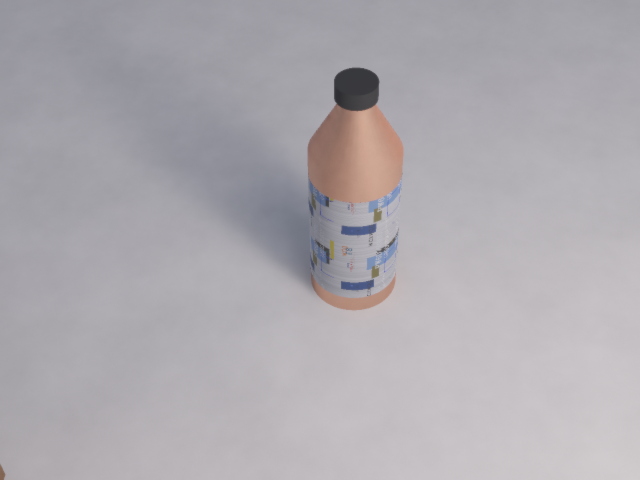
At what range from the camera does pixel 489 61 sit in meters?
0.999

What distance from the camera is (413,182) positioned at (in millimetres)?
881

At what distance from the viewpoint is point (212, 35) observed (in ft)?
3.397

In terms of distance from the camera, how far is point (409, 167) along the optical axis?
2.935 feet

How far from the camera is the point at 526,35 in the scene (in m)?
1.029

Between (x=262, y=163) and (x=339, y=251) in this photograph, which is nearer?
(x=339, y=251)

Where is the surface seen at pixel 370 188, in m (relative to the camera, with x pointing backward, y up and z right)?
(-0.690, 0.035, 0.035)

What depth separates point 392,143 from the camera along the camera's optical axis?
690 millimetres

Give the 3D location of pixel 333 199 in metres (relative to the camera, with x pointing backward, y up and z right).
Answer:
(-0.701, 0.028, 0.009)

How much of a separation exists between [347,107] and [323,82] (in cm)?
32.5

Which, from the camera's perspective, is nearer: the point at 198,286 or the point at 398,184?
the point at 398,184

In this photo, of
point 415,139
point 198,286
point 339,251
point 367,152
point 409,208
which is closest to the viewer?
point 367,152

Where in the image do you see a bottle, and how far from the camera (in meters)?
(354,196), 0.693 meters

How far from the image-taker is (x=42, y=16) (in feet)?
3.487

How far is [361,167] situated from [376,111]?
3.9 cm

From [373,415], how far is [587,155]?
1.115ft

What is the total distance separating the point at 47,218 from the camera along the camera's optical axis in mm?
856

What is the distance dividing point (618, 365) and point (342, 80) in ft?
0.972
